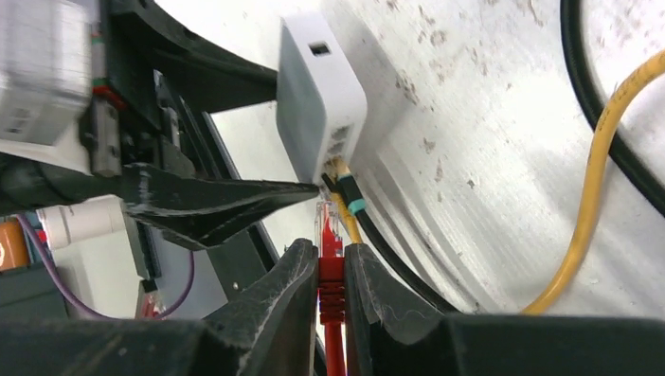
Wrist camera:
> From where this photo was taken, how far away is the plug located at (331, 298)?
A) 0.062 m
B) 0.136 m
B) 0.136 m
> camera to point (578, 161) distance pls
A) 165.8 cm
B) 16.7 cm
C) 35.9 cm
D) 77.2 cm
B) 16.7 cm
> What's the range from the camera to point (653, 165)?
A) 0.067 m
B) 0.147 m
B) 0.147 m
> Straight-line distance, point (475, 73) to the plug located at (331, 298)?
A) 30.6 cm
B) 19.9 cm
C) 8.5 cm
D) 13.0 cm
D) 13.0 cm
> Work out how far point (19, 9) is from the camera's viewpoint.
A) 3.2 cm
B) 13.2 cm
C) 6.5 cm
B) 13.2 cm
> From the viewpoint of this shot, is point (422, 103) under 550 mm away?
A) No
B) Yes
B) Yes
